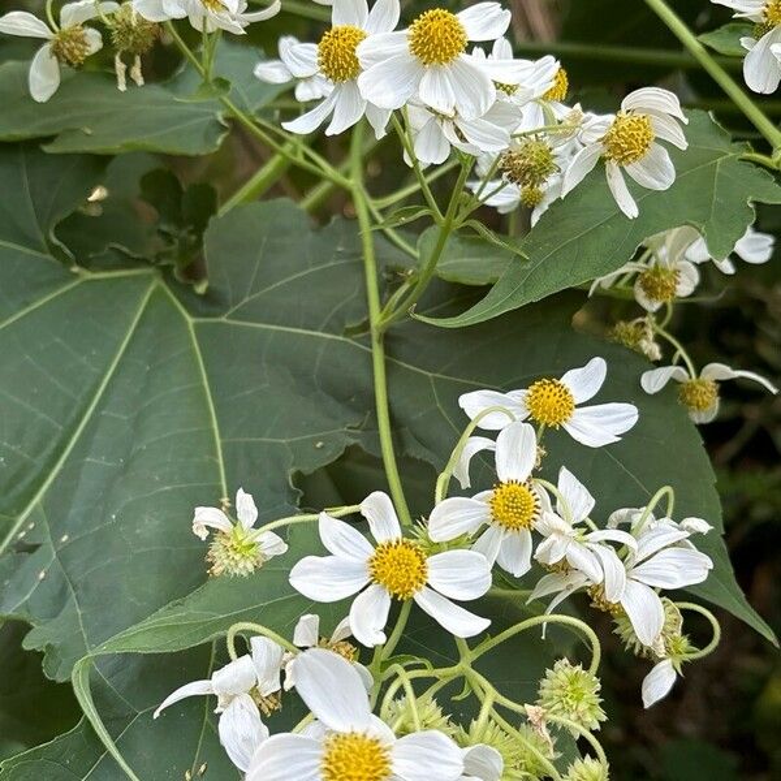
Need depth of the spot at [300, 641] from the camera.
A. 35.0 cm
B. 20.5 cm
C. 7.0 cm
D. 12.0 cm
A
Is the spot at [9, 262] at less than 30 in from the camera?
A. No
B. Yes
B
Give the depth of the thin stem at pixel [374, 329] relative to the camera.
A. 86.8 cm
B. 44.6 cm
B
